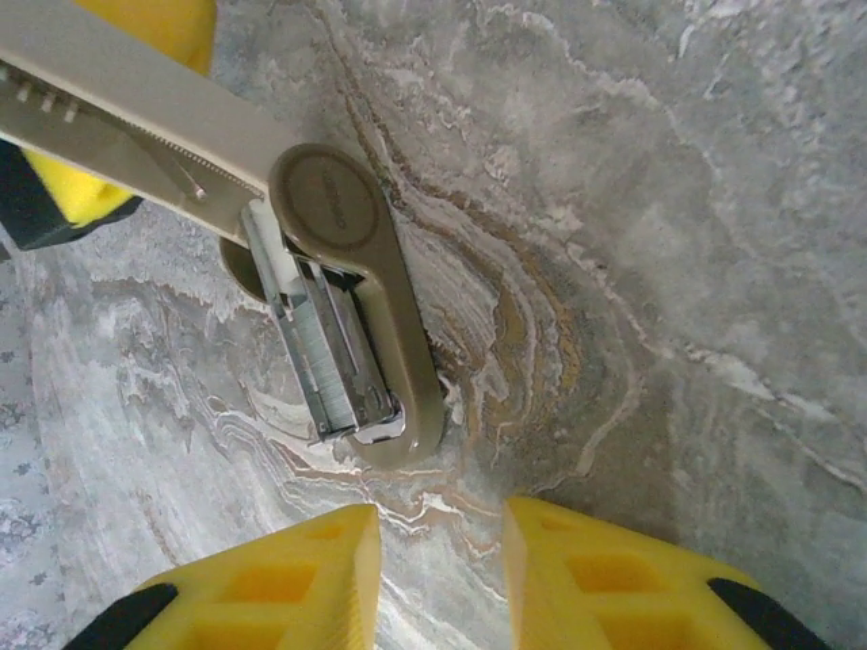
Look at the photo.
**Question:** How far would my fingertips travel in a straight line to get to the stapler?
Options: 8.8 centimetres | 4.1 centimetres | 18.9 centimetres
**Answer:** 8.8 centimetres

